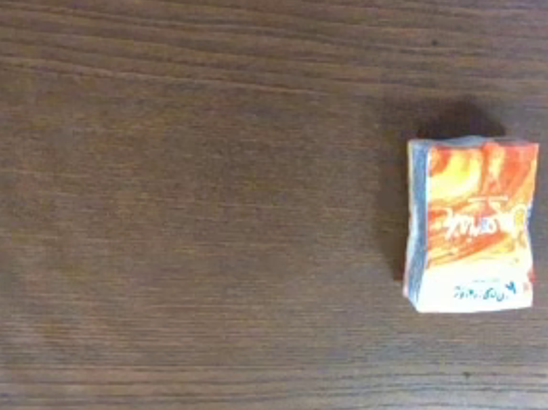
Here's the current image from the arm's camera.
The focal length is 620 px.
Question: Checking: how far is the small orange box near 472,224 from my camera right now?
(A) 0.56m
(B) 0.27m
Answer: B

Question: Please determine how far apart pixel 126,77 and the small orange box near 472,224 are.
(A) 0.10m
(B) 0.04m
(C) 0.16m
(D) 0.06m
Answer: C

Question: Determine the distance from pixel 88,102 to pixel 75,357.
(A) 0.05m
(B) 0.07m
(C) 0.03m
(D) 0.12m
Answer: D

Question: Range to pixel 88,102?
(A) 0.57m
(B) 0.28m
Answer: B

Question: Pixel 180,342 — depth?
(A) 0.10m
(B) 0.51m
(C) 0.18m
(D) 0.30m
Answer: D

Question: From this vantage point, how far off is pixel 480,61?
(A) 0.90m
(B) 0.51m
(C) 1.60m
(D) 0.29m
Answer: D

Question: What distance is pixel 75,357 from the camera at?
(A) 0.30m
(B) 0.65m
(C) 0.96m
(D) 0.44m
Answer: A

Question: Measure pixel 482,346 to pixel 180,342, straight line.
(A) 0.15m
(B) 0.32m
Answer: A

